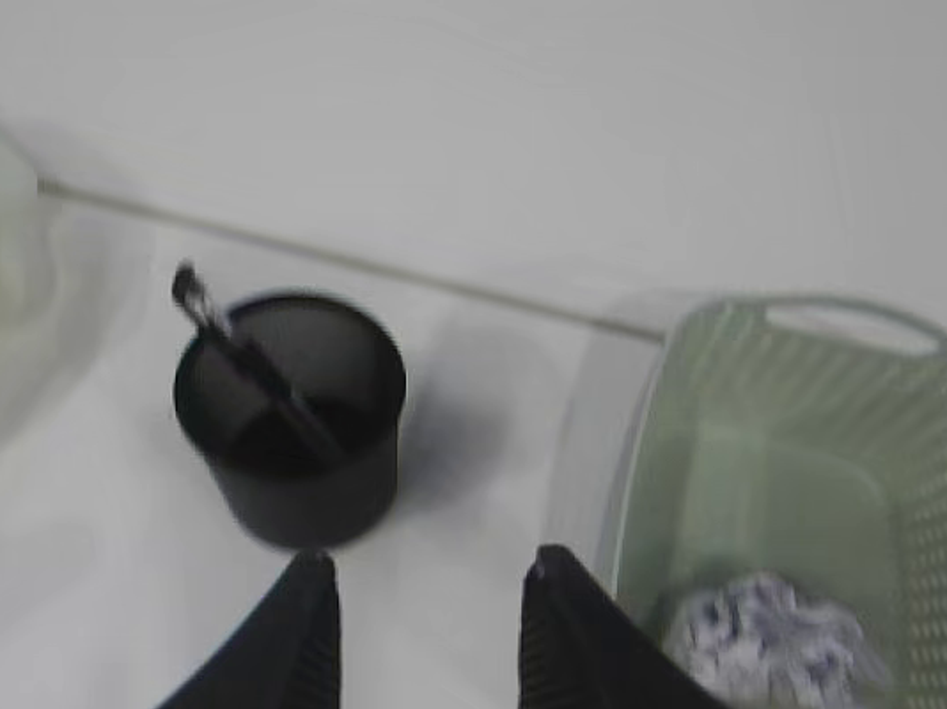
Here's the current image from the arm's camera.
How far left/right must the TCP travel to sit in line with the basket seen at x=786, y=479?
My estimate is 17.4 cm right.
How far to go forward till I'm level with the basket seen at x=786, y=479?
Roughly 25.3 cm ahead of the tips.
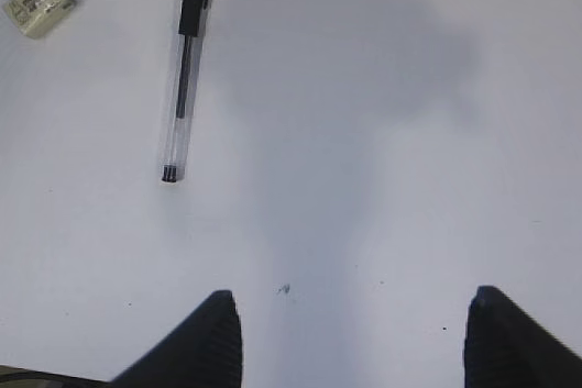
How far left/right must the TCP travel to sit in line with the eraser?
My estimate is 16.6 cm left.
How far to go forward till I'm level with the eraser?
Roughly 22.0 cm ahead of the tips.
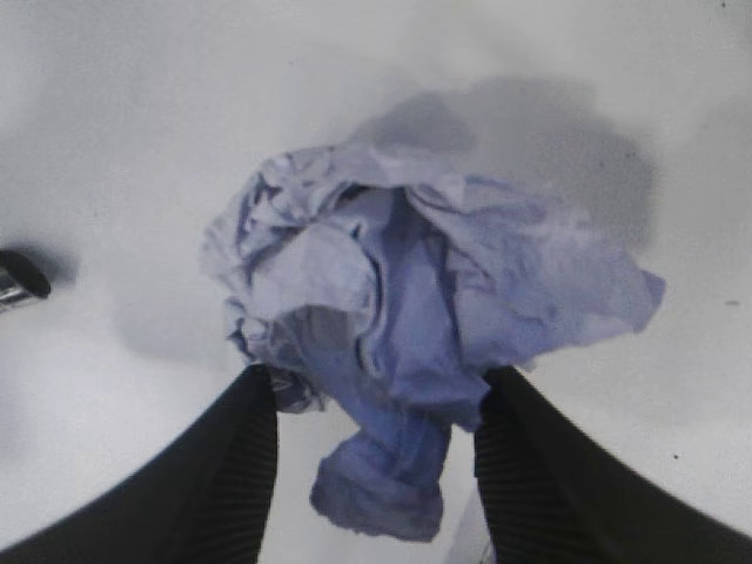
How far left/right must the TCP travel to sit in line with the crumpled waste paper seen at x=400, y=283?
My estimate is 0.4 cm right.
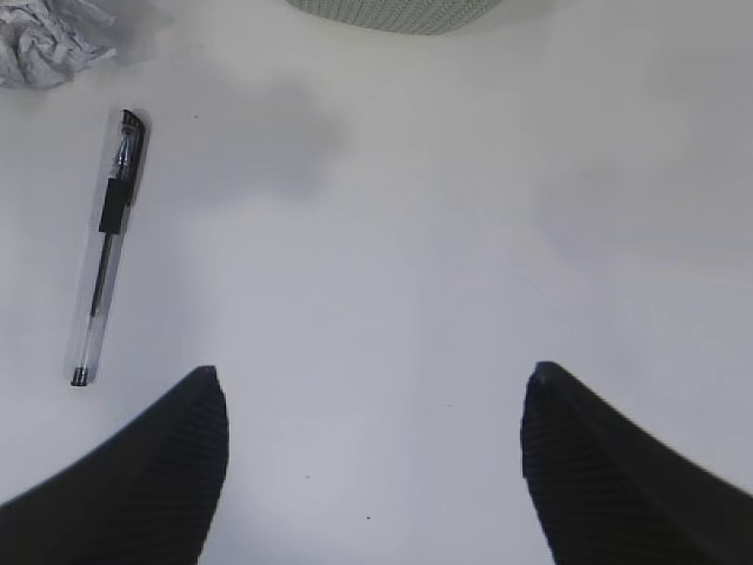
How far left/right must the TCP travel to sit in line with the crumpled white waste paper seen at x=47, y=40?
My estimate is 15.5 cm left.
